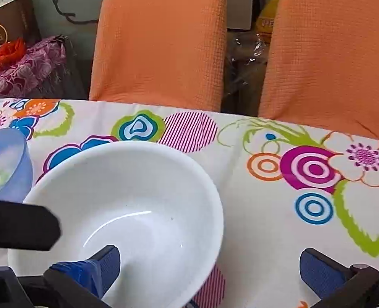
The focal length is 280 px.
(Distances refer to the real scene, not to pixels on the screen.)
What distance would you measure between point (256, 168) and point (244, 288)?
9.6 centimetres

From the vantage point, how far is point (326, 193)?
0.189 meters

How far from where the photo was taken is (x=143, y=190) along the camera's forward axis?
0.575 ft

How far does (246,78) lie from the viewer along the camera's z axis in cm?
84.2

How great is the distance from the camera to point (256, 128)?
25.0 centimetres

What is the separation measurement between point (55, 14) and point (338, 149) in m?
1.608

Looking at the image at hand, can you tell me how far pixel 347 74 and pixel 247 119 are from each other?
1.433 ft

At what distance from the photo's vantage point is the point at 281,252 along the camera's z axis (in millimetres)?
161

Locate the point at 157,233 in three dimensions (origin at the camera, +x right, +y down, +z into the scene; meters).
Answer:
(-0.019, 0.047, 0.166)

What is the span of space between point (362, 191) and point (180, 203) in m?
0.140

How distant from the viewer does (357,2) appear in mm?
479

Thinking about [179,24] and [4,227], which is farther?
[179,24]

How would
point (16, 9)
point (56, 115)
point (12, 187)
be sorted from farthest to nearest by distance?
point (16, 9) > point (56, 115) > point (12, 187)

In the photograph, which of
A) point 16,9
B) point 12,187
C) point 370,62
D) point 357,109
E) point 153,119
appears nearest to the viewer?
point 12,187

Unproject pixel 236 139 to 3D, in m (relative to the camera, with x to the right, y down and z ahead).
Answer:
(0.040, -0.012, 0.240)

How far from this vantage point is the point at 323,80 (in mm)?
576

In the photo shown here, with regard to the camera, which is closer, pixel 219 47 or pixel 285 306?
pixel 285 306

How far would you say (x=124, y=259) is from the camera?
0.536 feet

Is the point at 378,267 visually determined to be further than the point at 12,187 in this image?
No

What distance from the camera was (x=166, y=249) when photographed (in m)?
0.157

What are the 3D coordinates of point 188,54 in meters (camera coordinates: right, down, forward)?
(-0.006, -0.229, 0.626)

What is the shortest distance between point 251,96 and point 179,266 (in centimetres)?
77.6

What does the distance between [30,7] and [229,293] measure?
1.713 metres
